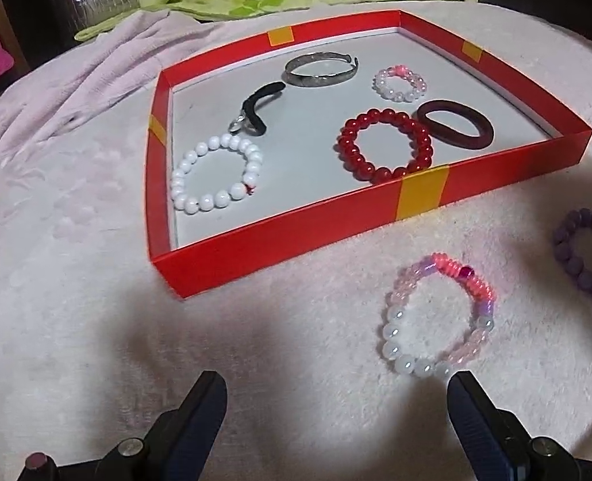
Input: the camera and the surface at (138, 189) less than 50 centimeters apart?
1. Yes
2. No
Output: 1
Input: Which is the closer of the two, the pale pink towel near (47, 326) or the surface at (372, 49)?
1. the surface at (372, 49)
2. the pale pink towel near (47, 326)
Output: 2
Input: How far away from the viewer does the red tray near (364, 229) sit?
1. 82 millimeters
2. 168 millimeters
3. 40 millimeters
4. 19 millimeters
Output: 2
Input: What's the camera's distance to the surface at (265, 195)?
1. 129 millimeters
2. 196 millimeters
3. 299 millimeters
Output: 2
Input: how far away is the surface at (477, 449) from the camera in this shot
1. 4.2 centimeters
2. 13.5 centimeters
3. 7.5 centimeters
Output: 3
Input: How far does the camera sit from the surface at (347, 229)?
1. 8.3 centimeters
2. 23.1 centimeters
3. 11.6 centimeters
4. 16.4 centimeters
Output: 4
